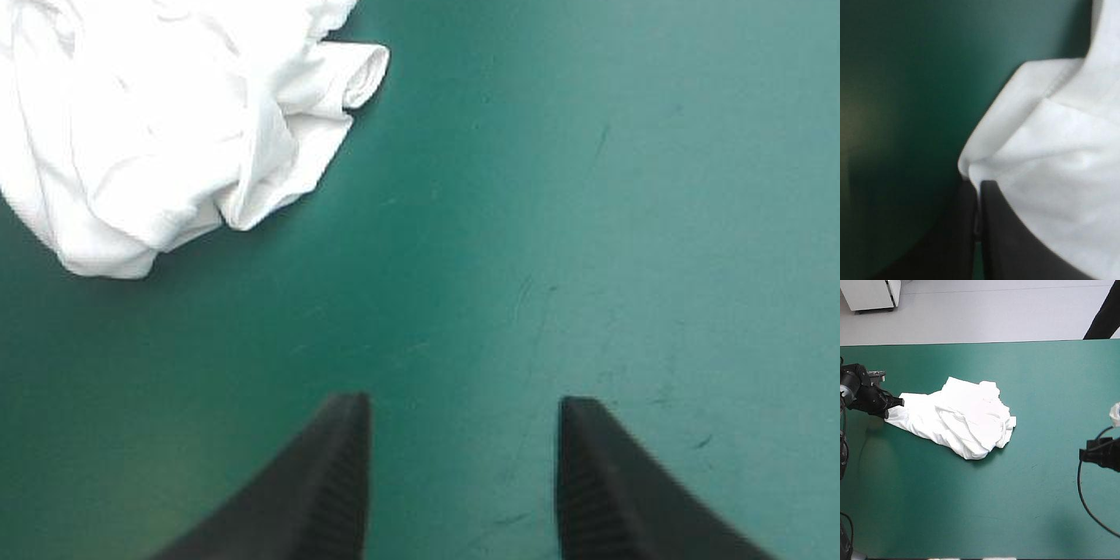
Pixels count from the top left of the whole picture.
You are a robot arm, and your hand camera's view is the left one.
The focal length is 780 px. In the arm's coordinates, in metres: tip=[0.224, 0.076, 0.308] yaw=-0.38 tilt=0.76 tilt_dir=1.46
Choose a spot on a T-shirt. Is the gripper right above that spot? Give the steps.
T-shirt: pixel (154, 76)
Going straight down, the gripper lands at: (584, 513)
Gap right in the picture ≈ -0.194 m
Gap up in the picture ≈ 0.196 m
Picture right, in the arm's axes = (cos(yaw), sin(yaw)) = (cos(-0.38), sin(-0.38)) = (0.929, -0.371)
Picture up, in the arm's axes = (-sin(yaw), cos(yaw)) = (0.371, 0.929)
Move = gap right × picture right + gap up × picture up = -0.194 × (0.929, -0.371) + 0.196 × (0.371, 0.929) = (-0.108, 0.254) m
Target = tip + move = (0.224, 0.076) + (-0.108, 0.254) = (0.116, 0.330) m
Length of the move = √((-0.108)² + 0.254²) = 0.276 m
Lined up (within 0.02 m)? 0.276 ≥ 0.02, so no
